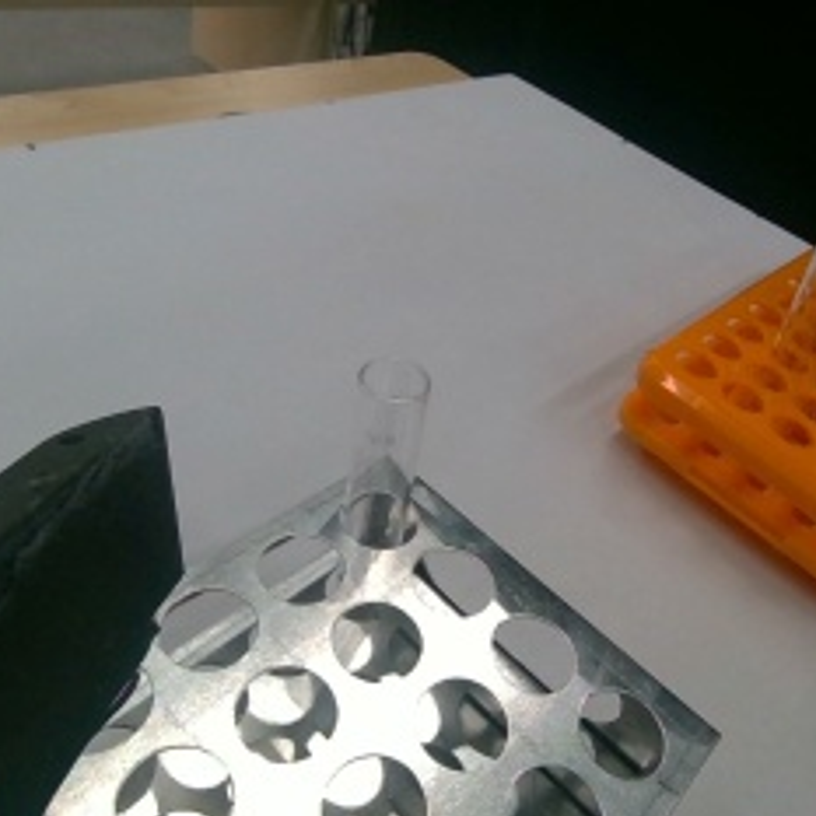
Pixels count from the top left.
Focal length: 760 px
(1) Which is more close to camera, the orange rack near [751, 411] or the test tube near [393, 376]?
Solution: test tube
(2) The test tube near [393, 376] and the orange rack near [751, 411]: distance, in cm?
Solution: 19.4
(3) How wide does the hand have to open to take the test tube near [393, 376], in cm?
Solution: 1.3
